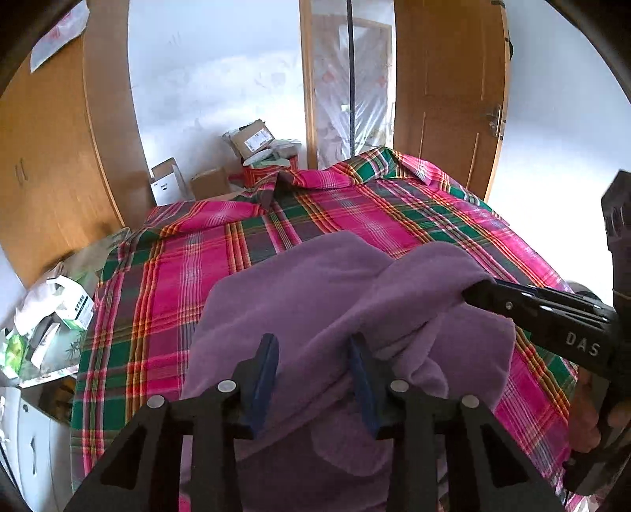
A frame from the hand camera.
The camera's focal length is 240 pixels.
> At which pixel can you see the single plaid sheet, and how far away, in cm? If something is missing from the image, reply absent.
<355, 213>, 40 cm
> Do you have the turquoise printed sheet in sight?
Nope
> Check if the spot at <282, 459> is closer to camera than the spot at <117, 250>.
Yep
